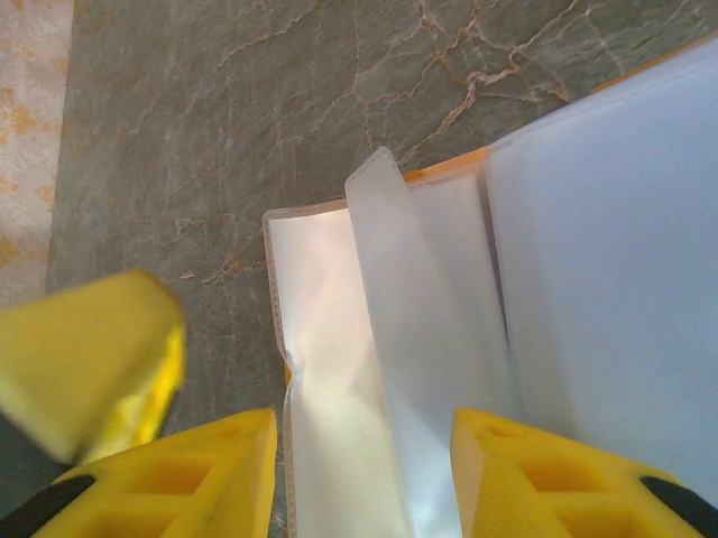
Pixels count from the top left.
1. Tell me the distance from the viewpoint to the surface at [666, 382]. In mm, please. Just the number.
76
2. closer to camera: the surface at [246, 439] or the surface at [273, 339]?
surface at [246, 439]
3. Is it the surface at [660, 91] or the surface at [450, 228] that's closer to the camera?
surface at [660, 91]
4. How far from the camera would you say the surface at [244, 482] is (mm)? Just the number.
71
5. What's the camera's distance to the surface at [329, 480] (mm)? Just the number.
134
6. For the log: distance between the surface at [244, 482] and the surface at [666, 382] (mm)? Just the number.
74
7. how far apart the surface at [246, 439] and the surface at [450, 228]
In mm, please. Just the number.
69
